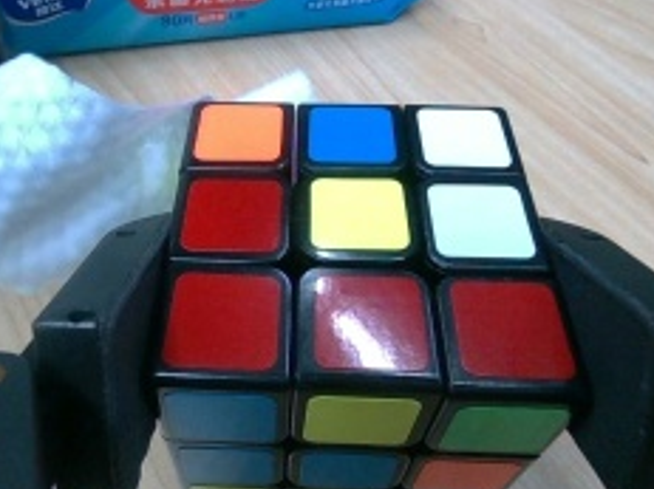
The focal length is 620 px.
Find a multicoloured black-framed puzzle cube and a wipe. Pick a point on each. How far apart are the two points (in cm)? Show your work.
Multicoloured black-framed puzzle cube: pixel (366, 360), depth ≈ 7.0 cm
Wipe: pixel (58, 159), depth ≈ 11.3 cm
Difference in the image plane ≈ 5.9 cm
Depth difference = 11.3 - 7.0 = 4.3 cm
Straight-line distance = sqrt(difference in the image plane^2 + depth difference^2) = sqrt(5.9^2 + 4.3^2) = 7.3 cm
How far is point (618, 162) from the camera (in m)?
0.24
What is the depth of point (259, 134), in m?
0.09
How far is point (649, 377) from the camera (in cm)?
6.3
